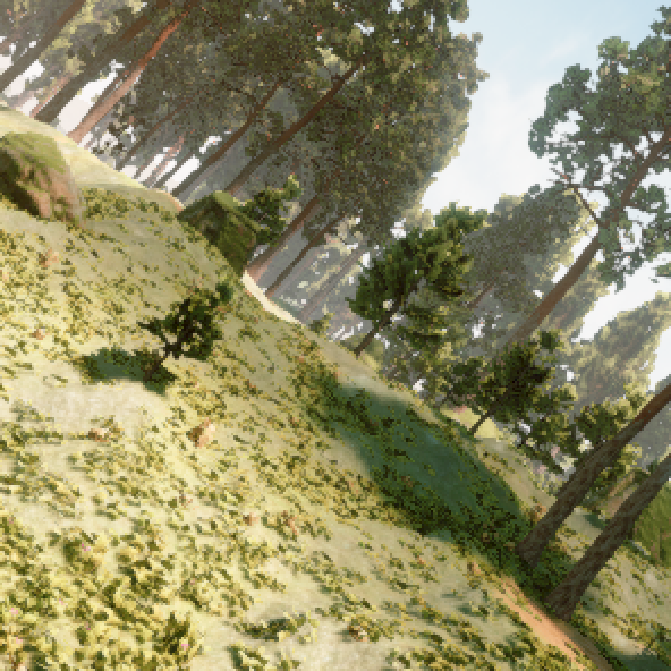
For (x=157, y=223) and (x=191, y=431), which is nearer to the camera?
(x=191, y=431)

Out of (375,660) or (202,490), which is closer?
(375,660)

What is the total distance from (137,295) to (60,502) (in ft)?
42.7

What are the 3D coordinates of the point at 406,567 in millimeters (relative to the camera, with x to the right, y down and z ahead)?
(1841, 5922, 18987)

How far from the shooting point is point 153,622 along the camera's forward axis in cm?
1317

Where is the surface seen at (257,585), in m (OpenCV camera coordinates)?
(-1.66, 5.28, 15.77)

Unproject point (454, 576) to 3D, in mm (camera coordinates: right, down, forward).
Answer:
(3127, 6279, 19363)

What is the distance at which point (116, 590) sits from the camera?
13.5 metres

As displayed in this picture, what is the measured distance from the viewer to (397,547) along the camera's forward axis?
19613 millimetres

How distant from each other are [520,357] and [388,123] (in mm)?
38061

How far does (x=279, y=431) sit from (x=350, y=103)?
4299 centimetres

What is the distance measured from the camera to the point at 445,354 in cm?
5922

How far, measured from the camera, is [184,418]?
20143 mm

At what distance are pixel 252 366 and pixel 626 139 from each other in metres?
54.1

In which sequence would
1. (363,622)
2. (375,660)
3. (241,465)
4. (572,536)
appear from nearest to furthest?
(375,660) → (363,622) → (241,465) → (572,536)

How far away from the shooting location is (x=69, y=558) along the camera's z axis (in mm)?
13893

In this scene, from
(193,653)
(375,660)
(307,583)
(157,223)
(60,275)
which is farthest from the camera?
(157,223)

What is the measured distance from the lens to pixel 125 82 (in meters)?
54.3

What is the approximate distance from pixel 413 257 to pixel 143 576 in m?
24.5

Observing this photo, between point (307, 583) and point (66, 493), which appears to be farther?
point (307, 583)

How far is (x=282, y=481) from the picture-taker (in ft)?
65.8

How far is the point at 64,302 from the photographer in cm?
2322

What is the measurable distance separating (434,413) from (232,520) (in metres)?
16.1
